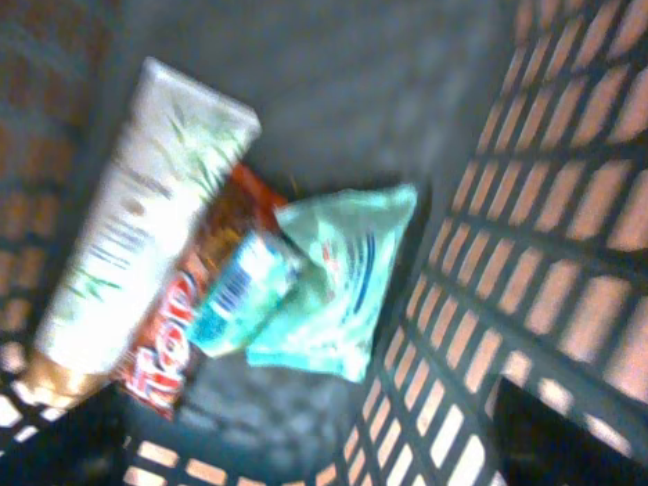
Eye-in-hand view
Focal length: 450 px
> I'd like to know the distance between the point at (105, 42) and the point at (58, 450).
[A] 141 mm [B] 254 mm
[B] 254 mm
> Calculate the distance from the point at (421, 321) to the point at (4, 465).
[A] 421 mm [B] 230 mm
[B] 230 mm
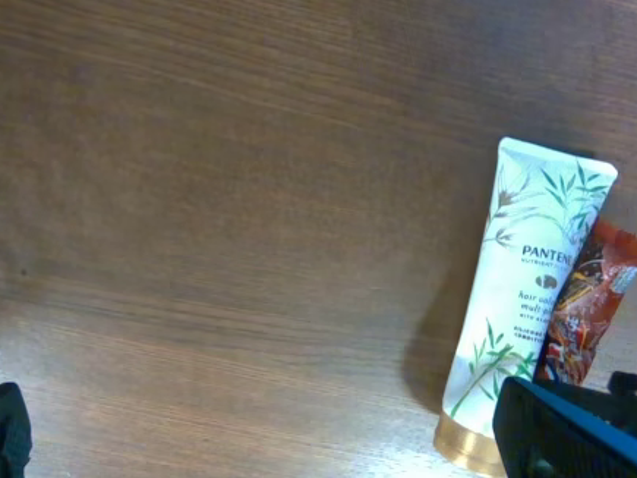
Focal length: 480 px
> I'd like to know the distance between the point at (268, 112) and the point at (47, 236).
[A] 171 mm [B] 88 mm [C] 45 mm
[A] 171 mm
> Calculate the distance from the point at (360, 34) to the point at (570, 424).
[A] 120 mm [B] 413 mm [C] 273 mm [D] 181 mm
[C] 273 mm
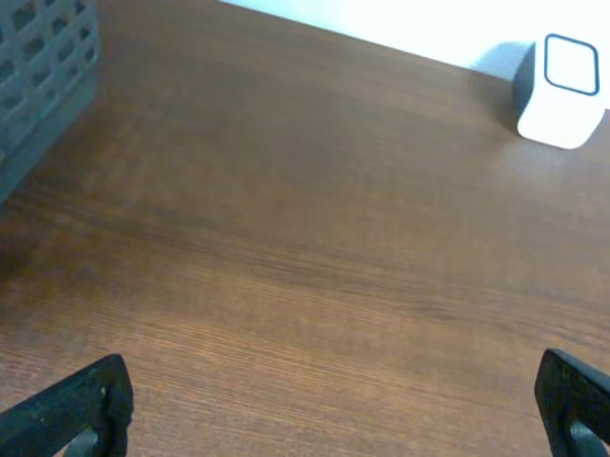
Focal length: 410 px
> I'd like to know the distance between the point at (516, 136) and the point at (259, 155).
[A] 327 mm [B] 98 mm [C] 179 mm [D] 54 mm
[A] 327 mm
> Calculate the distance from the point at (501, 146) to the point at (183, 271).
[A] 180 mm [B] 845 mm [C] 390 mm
[C] 390 mm
